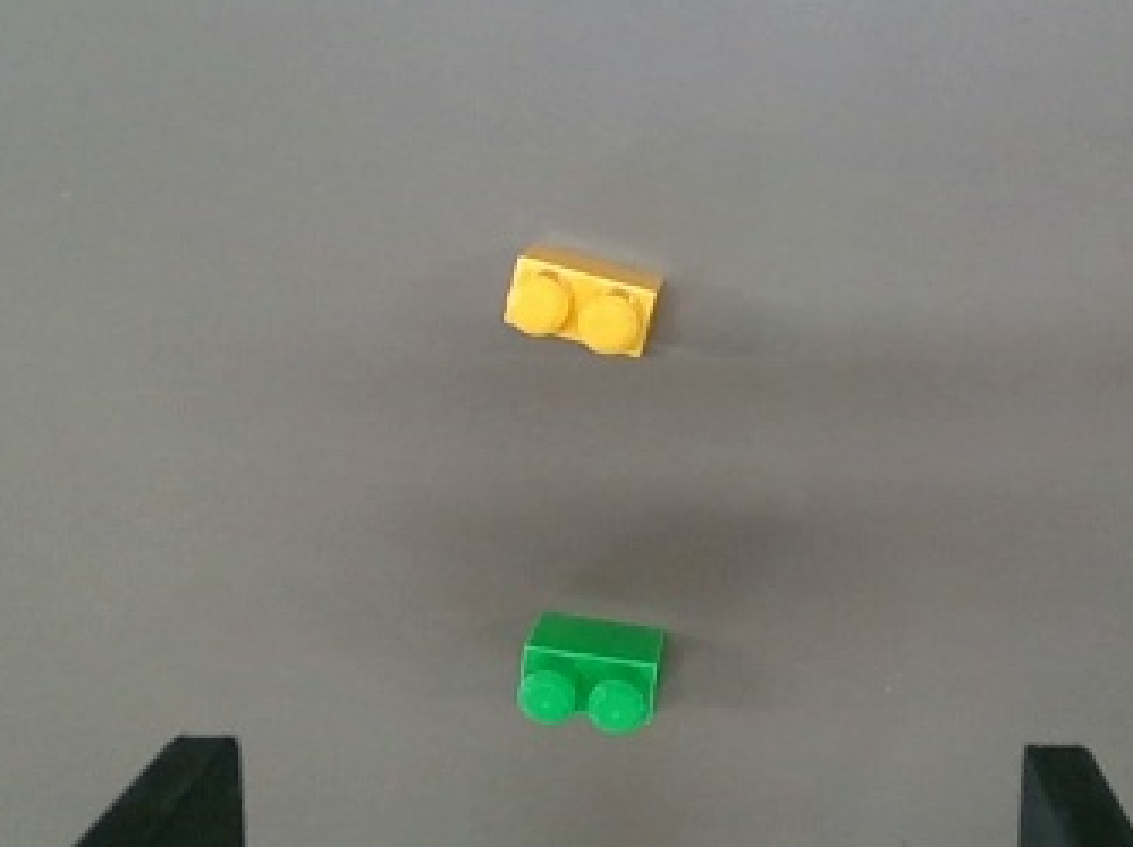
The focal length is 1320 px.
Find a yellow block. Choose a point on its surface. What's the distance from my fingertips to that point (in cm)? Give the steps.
Where the fingertips would meet: pixel (638, 771), depth ≈ 16.4 cm
Yellow block: pixel (586, 301), depth ≈ 57.0 cm
Ahead = object depth − fingertip depth = 57.0 − 16.4 = 40.6 cm
Right of the fingertips ≈ -4.8 cm
Down from the fingertips ≈ -5.0 cm
Straight-line distance = √(ahead² + right² + down²) = √(40.6² + (-4.8)² + (-5.0)²) = 41.2 cm
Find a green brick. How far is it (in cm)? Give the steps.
Pixel: (593, 668)
Edge pixels: (521, 662), (655, 684)
Size in pixels = √((655 − 521)² + (684 − 662)²) = 136 px
Real size ≈ 6.2 cm
Distance = focal length × real size ÷ size in pixels = 1320 × 6.2 ÷ 136 = 60.2 cm
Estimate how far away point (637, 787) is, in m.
0.66
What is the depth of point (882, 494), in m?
0.62
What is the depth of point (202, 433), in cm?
63.1
